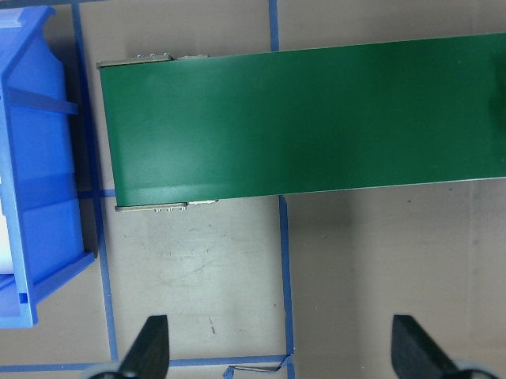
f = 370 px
how far to the blue bin at [41, 240] from the fingertips
32.4 centimetres

